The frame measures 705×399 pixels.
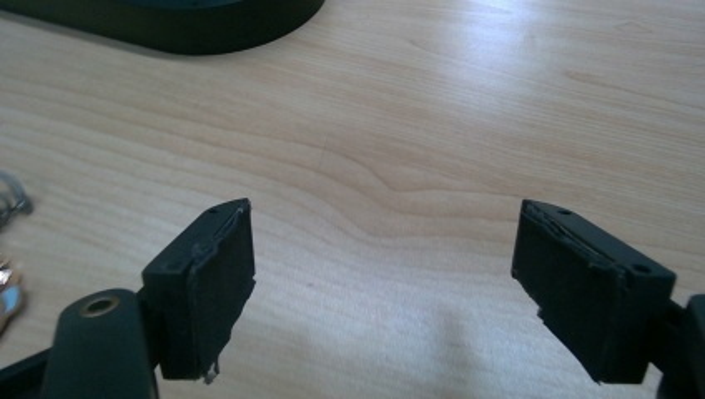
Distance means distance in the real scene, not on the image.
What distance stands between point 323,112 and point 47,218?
138 mm

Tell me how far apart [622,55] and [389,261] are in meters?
0.194

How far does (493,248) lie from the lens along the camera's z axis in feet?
0.491

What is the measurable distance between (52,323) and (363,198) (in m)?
0.132

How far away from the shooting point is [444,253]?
0.489 feet

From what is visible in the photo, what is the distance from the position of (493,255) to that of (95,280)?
163 mm

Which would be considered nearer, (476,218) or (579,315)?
(579,315)

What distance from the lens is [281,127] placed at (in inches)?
7.40

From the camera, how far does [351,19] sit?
0.237m

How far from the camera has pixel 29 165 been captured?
0.587 feet

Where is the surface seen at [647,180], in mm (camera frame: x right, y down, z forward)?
(137, -9, 166)

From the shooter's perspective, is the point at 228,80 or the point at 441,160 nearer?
the point at 441,160

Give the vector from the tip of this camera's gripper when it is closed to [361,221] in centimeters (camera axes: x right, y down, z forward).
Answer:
(-0.5, 0.3, 4.5)

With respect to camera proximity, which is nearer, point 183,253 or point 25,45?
point 183,253

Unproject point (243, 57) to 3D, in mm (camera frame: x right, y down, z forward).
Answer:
(-66, -86, 219)

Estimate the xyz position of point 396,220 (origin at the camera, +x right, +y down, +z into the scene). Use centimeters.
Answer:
(1.9, 0.9, 15.8)

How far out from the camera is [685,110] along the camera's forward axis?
188 mm

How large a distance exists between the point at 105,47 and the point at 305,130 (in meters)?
0.152

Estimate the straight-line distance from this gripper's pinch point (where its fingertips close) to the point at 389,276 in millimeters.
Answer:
41

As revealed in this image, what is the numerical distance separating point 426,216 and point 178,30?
17.6 centimetres

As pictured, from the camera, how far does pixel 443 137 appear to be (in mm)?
182

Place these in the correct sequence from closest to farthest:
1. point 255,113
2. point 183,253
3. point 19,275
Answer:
1. point 183,253
2. point 19,275
3. point 255,113

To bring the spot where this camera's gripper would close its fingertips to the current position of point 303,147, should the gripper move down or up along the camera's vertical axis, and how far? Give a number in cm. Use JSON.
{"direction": "up", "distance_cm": 3.3}

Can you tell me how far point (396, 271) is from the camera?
0.477 ft

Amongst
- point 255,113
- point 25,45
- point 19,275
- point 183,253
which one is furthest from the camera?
point 25,45

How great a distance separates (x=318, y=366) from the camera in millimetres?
127

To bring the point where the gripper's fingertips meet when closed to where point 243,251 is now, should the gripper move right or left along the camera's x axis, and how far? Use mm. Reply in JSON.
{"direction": "left", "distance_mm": 35}
